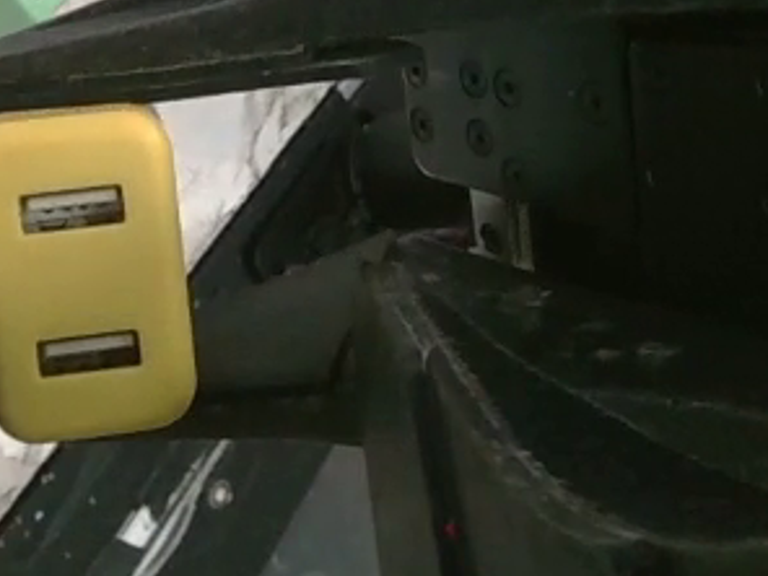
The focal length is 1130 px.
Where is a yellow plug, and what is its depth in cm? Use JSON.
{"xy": [73, 227], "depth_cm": 13.6}
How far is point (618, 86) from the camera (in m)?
0.154
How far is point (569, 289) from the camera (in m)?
0.161
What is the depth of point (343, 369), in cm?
15.6
